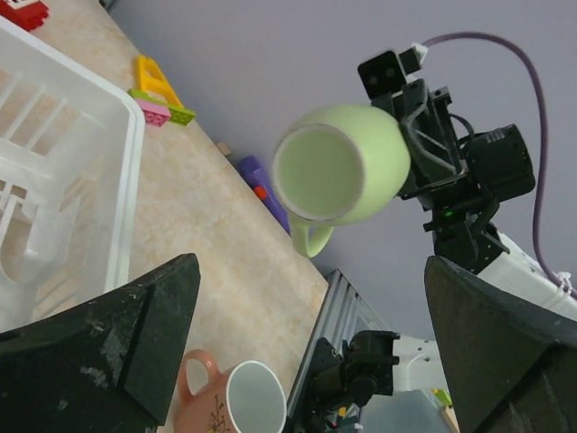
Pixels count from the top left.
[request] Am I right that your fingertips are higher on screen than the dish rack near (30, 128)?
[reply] no
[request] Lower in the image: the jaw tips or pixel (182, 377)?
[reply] pixel (182, 377)
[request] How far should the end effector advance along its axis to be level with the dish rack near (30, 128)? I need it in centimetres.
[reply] 27.2
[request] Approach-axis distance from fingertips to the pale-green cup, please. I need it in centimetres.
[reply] 7.8
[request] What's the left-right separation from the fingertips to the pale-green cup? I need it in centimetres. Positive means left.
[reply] -1.7
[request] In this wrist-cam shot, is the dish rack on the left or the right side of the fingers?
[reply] left
